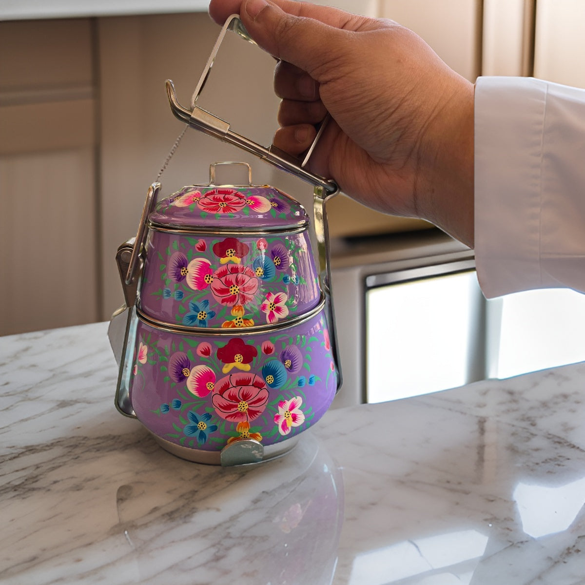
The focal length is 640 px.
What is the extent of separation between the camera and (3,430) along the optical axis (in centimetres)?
59

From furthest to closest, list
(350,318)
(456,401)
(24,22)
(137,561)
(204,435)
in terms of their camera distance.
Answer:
(350,318), (24,22), (456,401), (204,435), (137,561)

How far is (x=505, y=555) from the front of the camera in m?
0.42

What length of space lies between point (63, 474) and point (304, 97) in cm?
46

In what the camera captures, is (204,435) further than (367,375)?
No

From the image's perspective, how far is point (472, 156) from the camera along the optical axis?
1.93 ft

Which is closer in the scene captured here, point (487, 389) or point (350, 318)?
point (487, 389)

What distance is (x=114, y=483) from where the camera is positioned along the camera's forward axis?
504 mm

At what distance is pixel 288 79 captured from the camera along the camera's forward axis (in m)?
0.71

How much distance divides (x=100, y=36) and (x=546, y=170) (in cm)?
67

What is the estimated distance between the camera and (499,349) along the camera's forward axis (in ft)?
3.88

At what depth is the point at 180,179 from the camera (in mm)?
1023

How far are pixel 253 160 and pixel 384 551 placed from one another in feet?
2.55

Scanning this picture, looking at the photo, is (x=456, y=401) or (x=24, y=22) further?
(x=24, y=22)

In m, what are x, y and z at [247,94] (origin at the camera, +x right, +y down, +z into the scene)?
(-0.07, -0.32, 1.06)

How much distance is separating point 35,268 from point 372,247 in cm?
59

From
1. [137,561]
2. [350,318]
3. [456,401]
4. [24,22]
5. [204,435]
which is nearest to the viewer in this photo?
[137,561]

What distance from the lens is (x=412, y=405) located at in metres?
0.64

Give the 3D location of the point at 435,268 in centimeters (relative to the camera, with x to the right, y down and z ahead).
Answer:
(27, -4, 122)

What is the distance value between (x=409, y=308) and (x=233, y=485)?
0.67m

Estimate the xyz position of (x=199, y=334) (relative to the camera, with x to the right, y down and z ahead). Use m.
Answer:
(-0.07, 0.03, 0.47)

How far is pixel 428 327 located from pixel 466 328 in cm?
9

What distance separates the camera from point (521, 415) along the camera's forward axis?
24.4 inches
